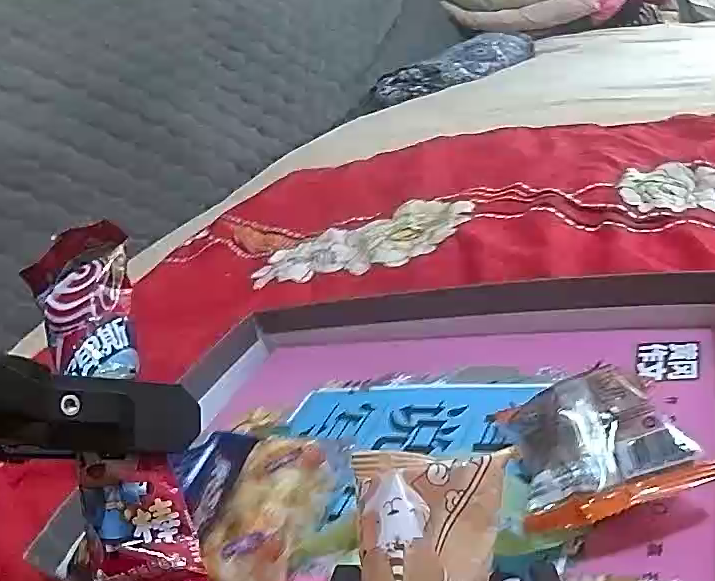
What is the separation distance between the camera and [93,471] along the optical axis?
14.8 centimetres

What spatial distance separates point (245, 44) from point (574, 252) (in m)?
0.961

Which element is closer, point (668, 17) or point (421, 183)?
point (421, 183)

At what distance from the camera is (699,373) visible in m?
0.242

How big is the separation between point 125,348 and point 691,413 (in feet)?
0.695

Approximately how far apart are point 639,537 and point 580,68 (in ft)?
3.468

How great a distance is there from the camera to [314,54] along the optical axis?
1275mm

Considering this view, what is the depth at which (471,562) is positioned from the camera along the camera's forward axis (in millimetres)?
105

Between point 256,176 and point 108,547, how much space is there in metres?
0.917

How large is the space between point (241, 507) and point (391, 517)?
5.14 inches

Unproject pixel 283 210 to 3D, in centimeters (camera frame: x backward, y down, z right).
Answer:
(-71.5, -9.5, -8.7)

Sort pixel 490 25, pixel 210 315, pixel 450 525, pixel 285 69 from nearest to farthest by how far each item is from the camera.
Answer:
pixel 450 525 < pixel 210 315 < pixel 285 69 < pixel 490 25

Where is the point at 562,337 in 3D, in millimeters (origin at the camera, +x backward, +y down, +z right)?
(-308, 23, 107)

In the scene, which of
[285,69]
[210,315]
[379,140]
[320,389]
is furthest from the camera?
[285,69]

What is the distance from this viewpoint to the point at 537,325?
0.320 metres

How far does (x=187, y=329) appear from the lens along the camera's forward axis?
49.9cm

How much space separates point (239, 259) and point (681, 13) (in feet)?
7.467

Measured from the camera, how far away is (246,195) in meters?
0.922

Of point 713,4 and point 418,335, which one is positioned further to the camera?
point 713,4

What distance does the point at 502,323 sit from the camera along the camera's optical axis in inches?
12.96

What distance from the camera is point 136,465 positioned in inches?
6.01

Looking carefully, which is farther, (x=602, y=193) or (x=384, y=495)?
(x=602, y=193)

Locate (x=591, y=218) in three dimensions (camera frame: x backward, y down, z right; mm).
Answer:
(-416, -56, 164)
